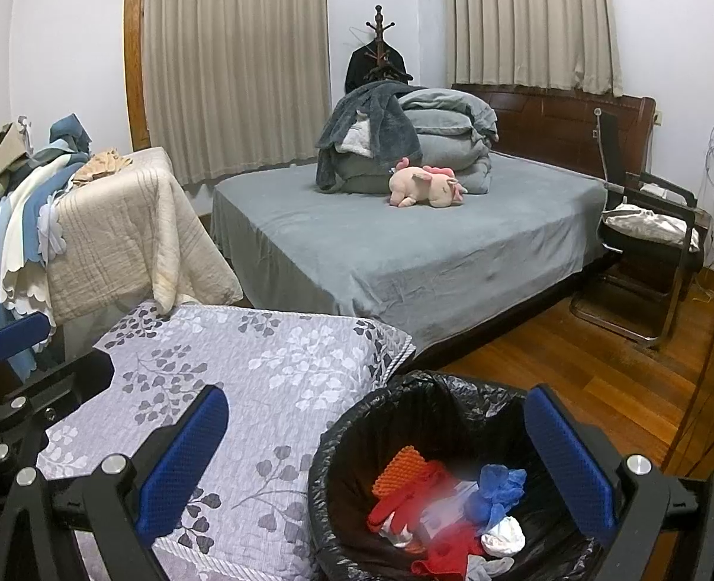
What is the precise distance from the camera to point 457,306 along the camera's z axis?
1126 mm

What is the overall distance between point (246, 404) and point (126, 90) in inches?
102.70

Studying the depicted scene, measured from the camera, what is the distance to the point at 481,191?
152.7cm

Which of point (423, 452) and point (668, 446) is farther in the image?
point (668, 446)

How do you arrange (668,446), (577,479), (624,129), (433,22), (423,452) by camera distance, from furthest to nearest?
(433,22), (624,129), (668,446), (423,452), (577,479)

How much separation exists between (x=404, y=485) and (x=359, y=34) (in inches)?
128.63

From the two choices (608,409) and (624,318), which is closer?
(608,409)

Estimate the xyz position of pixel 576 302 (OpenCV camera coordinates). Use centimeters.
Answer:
(103.6, 5.9, 149.7)

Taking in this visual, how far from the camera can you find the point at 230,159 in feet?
8.353

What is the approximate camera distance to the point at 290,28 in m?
2.273

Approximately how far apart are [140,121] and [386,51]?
2.062 m

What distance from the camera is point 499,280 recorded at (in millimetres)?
1198

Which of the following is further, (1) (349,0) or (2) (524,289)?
(1) (349,0)

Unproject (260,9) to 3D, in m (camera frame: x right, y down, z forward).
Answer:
(-0.766, -2.118, 2.079)

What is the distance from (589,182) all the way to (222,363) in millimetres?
2044

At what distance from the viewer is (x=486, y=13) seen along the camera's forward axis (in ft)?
6.858

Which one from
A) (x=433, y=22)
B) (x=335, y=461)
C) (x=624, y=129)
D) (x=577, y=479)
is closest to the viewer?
(x=577, y=479)

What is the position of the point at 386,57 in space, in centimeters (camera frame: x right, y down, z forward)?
(22.2, -196.9, 261.2)

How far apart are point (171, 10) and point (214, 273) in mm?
2325

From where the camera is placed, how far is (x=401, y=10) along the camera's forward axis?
261.8 cm

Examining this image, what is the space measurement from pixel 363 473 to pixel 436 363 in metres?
0.835

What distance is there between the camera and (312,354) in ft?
1.932

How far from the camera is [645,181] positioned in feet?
4.309
